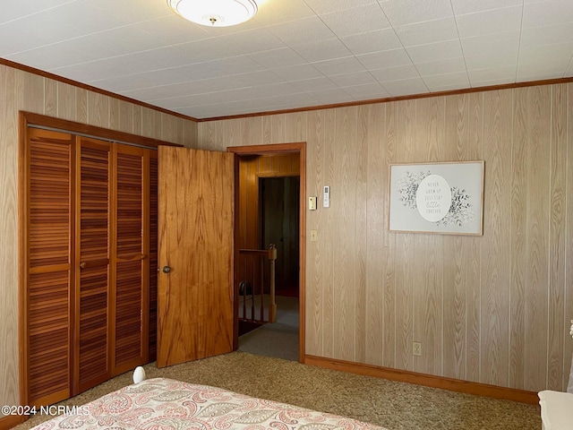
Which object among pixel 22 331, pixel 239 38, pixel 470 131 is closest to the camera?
pixel 239 38

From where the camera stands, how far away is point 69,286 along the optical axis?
10.3ft

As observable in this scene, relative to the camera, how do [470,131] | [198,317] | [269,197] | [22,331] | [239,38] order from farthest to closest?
[269,197] → [198,317] → [470,131] → [22,331] → [239,38]

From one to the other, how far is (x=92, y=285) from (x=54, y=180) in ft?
2.90

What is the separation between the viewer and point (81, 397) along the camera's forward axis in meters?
3.17

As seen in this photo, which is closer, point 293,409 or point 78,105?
point 293,409

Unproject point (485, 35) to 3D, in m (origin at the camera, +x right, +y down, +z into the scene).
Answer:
(1.09, -0.98, 2.26)

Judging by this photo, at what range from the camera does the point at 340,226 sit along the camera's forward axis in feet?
12.4

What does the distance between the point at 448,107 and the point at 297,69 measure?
4.46 feet

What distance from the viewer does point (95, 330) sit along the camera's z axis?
133 inches

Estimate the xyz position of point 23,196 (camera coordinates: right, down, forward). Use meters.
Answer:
(-1.77, -0.12, 2.79)

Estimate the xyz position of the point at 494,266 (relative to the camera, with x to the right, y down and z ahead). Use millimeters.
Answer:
(1624, 402, 3217)

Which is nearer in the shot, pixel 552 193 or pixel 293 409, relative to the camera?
pixel 293 409

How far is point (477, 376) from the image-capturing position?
328cm

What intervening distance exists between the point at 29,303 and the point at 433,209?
10.2 ft

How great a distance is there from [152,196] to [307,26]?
2.39 metres

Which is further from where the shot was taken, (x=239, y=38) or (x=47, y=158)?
(x=47, y=158)

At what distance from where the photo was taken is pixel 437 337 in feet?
11.2

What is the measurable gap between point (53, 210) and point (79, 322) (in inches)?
35.4

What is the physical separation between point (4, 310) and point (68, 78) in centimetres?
170

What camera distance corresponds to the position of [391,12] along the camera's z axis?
6.61ft

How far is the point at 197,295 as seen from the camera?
403 cm

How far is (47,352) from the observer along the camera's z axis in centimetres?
299
